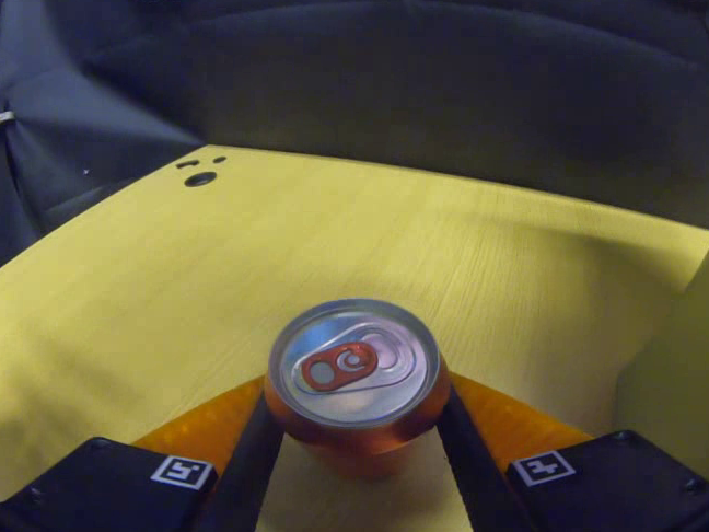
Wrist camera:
Prompt: Depth order question: does the spot at pixel (292, 164) come after the spot at pixel (270, 217) going away from the camera? Reply YES or NO.
Response: YES.

Prompt: Give me the depth of the spot at pixel (639, 187). Use cm. Roughly is fine. Leave out the unit.
Response: 32

Prompt: Let me know the depth of the spot at pixel (440, 93). Use cm. Roughly is fine. Leave out the unit.
Response: 33

Prompt: distance from camera to the spot at pixel (310, 27) (cm)? Roughly is fine. Leave out the unit.
Response: 31

